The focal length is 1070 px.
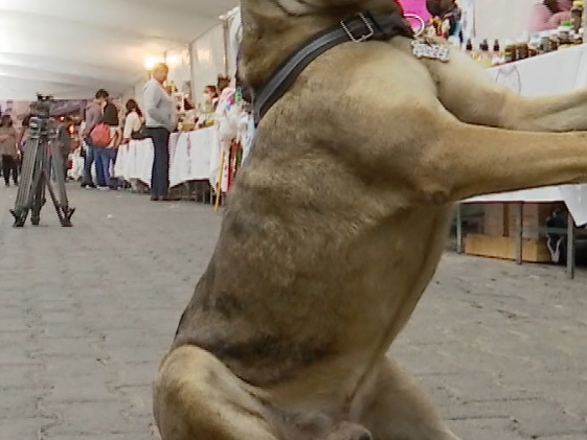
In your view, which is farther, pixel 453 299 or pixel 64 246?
pixel 64 246

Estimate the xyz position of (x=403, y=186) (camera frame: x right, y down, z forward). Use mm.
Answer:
(230, -71, 2244)

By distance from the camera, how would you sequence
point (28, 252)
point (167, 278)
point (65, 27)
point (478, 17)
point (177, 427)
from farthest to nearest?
point (65, 27), point (478, 17), point (28, 252), point (167, 278), point (177, 427)

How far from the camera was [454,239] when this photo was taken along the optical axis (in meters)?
8.85

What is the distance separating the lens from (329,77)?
7.81 feet

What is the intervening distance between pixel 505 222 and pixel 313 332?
5.77 metres

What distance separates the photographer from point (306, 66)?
2.46 m

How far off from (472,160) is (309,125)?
1.39 feet

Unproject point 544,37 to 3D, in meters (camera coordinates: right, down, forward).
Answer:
(1.61, -1.18, 6.82)

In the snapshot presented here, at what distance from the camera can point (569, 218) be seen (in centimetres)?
661

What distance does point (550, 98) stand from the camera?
2.51 m

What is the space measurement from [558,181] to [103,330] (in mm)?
3344

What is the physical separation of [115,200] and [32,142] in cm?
795

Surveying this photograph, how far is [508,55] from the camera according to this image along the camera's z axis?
7.22 m

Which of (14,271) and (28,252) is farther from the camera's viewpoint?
(28,252)

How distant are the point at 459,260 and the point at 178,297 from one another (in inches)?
100

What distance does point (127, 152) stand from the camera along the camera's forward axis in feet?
76.5

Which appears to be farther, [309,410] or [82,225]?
[82,225]

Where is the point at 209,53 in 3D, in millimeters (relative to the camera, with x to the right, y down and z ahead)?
(-1860, -3703, 23785)

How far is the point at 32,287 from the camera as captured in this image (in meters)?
6.62

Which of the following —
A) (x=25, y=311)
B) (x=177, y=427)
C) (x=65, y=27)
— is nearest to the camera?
(x=177, y=427)

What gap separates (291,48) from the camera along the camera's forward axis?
2.56 m

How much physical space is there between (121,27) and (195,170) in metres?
10.0
